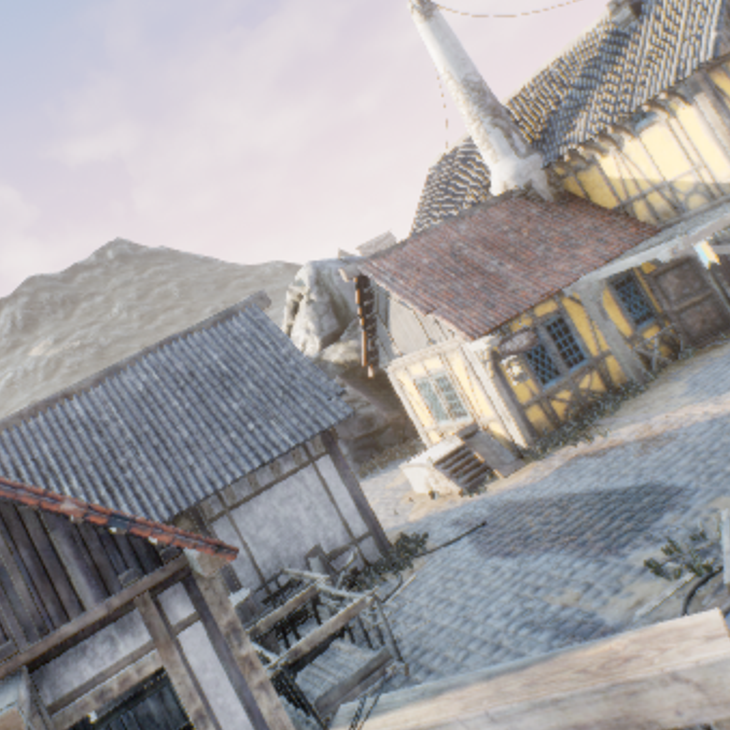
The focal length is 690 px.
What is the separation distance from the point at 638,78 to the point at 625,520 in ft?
37.2

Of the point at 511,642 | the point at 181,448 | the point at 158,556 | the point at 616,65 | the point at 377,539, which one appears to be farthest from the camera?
the point at 616,65

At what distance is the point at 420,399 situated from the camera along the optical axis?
19.2 m

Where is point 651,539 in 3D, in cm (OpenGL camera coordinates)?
(374, -230, -1041)

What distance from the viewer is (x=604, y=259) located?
18.1 m

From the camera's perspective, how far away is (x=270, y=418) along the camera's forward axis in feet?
43.8

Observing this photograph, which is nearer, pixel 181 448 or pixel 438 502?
pixel 181 448

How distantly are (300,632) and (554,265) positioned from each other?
10.7 meters

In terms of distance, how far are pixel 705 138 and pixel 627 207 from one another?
274 centimetres

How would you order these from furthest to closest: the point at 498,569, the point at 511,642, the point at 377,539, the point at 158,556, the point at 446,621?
the point at 377,539 > the point at 498,569 > the point at 446,621 > the point at 511,642 > the point at 158,556

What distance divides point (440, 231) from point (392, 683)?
12193 mm

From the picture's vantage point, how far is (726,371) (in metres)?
16.0

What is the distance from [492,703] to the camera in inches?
105

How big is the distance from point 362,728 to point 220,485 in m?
9.79

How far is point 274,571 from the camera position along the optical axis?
13326 mm

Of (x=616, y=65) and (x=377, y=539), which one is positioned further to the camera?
(x=616, y=65)

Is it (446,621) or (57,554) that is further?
(446,621)

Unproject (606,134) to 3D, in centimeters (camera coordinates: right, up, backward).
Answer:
(594, 593, -1851)

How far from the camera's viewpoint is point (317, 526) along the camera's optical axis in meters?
13.8

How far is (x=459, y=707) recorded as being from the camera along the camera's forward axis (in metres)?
2.71

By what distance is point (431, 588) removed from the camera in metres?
12.1

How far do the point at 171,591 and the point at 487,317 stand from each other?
35.7ft

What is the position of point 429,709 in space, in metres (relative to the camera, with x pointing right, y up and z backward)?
(0.21, -1.28, -2.78)
